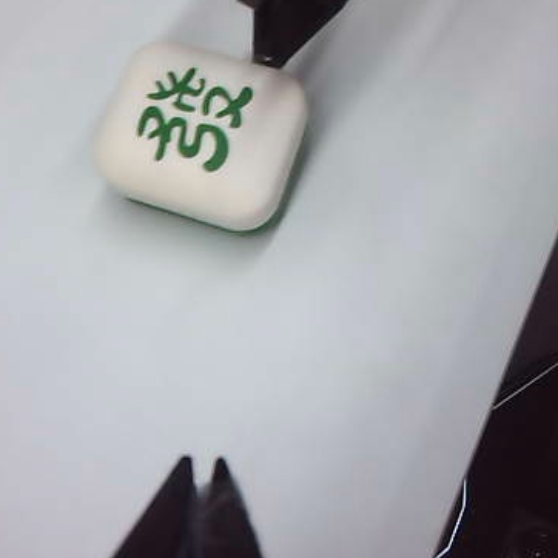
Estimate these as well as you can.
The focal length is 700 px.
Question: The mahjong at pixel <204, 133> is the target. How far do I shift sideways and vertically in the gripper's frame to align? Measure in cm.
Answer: Go 2.6 centimeters left and 6.5 centimeters down.

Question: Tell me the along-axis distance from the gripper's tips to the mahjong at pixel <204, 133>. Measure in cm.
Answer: Estimated 27.2 centimeters.

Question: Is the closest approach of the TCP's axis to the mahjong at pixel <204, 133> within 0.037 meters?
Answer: no

